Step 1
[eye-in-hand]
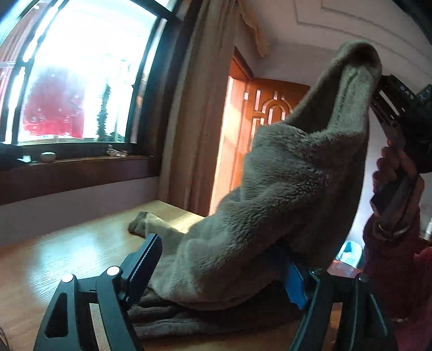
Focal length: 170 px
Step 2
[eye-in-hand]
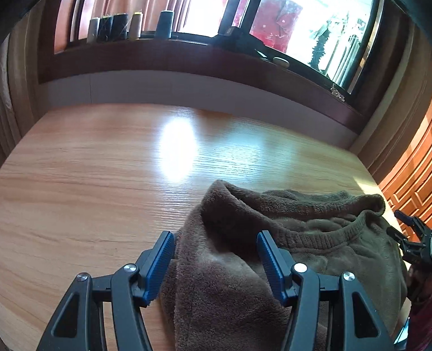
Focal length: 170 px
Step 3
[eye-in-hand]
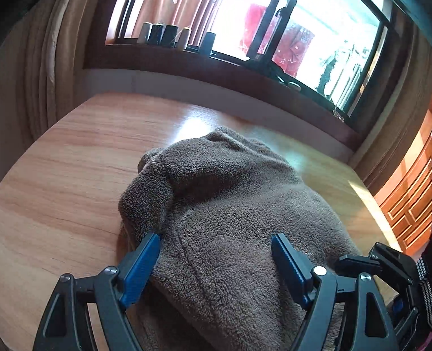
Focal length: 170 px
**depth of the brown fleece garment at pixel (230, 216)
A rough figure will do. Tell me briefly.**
Somewhere near 13 centimetres.

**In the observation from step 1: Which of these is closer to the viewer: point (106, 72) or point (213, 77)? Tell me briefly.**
That's point (106, 72).

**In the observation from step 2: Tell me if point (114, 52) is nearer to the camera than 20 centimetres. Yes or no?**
No.

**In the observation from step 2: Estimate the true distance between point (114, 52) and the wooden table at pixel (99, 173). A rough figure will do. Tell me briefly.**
The distance is about 51 centimetres.

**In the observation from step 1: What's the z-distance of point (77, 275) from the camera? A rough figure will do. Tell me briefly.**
22 centimetres, roughly.

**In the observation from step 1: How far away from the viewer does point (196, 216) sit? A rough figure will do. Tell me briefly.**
Point (196, 216) sits about 63 centimetres away.

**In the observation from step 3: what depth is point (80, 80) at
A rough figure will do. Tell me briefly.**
Its depth is about 52 centimetres.

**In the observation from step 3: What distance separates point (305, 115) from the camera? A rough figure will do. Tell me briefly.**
About 70 centimetres from the camera.

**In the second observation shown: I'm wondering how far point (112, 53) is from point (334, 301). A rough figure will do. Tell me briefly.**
Estimated: 74 centimetres.

